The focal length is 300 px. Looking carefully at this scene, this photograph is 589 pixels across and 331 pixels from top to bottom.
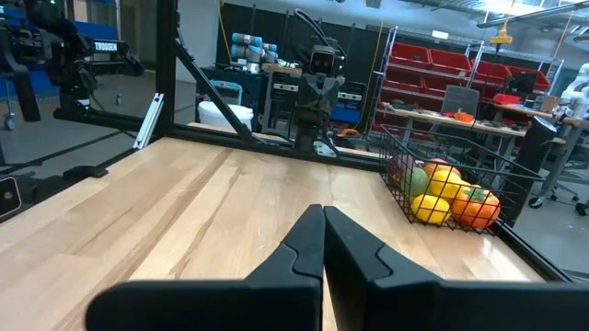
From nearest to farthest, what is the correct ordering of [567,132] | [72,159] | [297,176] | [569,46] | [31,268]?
[31,268] → [297,176] → [72,159] → [567,132] → [569,46]

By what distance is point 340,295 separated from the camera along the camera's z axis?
0.259ft

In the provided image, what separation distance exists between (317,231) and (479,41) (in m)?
4.950

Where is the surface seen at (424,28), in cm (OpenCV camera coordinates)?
(192.9, -209.1, 442.4)

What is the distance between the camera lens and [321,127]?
0.754 metres

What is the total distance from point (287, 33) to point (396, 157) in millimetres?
4394

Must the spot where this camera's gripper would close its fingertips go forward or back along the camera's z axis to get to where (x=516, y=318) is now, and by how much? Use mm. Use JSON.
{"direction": "back", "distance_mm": 73}

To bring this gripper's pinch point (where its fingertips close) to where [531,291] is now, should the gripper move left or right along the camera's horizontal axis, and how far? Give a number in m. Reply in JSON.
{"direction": "right", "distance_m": 0.018}

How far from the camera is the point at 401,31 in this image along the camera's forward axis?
13.606ft

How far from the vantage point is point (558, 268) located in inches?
16.86

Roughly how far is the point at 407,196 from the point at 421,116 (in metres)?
2.865

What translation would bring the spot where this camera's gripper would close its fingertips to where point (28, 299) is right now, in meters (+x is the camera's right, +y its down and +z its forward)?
(-0.252, 0.100, 0.156)

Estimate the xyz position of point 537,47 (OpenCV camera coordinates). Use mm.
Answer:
(3259, -1619, 3965)

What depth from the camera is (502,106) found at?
3.626m

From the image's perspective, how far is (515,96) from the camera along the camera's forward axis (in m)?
3.813

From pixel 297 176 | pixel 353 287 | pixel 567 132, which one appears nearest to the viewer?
pixel 353 287

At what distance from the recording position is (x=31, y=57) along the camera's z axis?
22.30 inches

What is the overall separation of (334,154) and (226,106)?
303 millimetres

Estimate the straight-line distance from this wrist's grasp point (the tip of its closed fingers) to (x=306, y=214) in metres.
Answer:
0.015

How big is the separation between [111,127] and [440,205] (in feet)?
2.622

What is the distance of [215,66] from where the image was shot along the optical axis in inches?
112.65

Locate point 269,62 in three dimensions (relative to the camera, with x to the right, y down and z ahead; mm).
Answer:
(-271, -1061, 2990)

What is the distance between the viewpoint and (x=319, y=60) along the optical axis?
0.585 m

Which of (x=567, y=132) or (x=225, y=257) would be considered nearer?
(x=225, y=257)

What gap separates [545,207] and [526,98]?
1.450 meters

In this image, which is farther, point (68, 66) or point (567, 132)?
point (567, 132)
